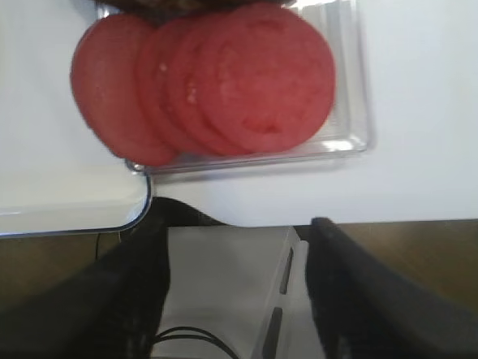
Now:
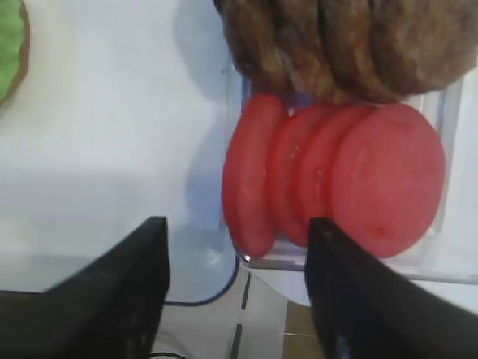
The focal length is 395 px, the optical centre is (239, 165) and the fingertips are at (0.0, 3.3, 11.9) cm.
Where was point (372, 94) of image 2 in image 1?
out of view
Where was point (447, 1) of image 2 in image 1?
out of view
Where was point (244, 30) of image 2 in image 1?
out of view
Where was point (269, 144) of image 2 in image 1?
[135, 59]
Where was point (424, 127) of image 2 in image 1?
[295, 21]
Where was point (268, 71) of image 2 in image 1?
out of view
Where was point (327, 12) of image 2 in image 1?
out of view
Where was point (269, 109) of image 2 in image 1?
[127, 26]
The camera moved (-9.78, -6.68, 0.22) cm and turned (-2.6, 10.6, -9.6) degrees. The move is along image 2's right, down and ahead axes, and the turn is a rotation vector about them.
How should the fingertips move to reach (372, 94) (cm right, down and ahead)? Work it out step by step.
Same point in image 1: out of view, so can't triangulate
Estimated depth ~ 19.0 cm
Right of the camera = (x - centre x) * depth / focal length = (372 - 239) * 19.0 / 395 = 6.4 cm
Down from the camera = (y - centre y) * depth / focal length = (94 - 165) * 19.0 / 395 = -3.4 cm
From the fingertips = (right, down, depth) - fingertips = (6.4, -3.4, 19.0) - (0.0, 3.3, 11.9) = (6.4, -6.7, 7.1) cm
Would closing now pinch that exact spot? no
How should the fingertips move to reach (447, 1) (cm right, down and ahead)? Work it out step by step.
Same point in image 1: out of view, so can't triangulate
Estimated depth ~ 18.7 cm
Right of the camera = (x - centre x) * depth / focal length = (447 - 239) * 18.7 / 395 = 9.8 cm
Down from the camera = (y - centre y) * depth / focal length = (1 - 165) * 18.7 / 395 = -7.8 cm
From the fingertips = (right, down, depth) - fingertips = (9.8, -7.8, 18.7) - (0.0, 3.3, 11.9) = (9.8, -11.1, 6.8) cm
Would closing now pinch that exact spot? no
